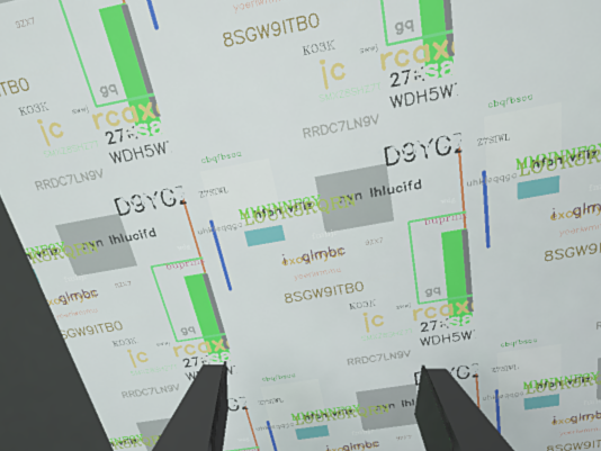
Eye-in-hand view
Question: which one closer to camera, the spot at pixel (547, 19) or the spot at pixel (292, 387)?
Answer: Should be the spot at pixel (547, 19).

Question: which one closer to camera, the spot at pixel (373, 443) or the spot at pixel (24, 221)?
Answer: Should be the spot at pixel (24, 221).

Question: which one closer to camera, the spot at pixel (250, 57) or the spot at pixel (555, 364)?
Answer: Should be the spot at pixel (250, 57).

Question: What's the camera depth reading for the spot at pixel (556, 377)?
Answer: Roughly 0.145 m.

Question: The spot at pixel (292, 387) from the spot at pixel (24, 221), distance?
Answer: Best guess: 0.084 m.

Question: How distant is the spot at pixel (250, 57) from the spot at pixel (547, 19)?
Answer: ~0.062 m

